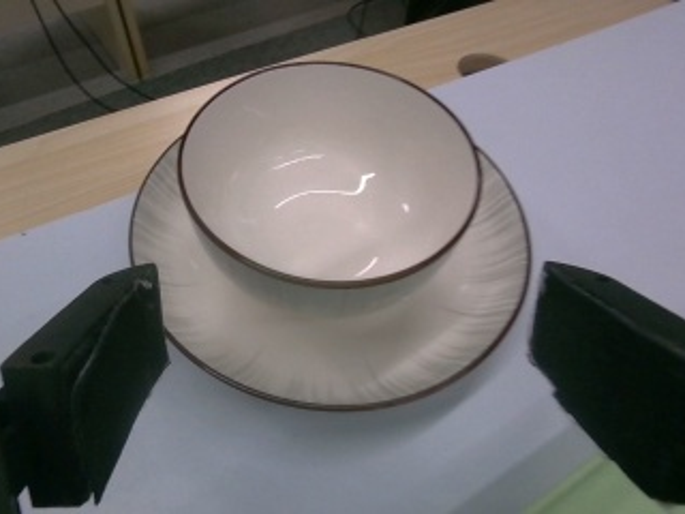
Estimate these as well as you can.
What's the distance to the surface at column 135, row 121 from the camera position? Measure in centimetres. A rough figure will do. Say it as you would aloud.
thirty-one centimetres
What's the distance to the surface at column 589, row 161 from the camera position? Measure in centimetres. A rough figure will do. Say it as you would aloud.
twenty-nine centimetres
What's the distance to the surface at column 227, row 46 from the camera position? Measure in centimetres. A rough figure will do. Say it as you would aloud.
one hundred forty centimetres
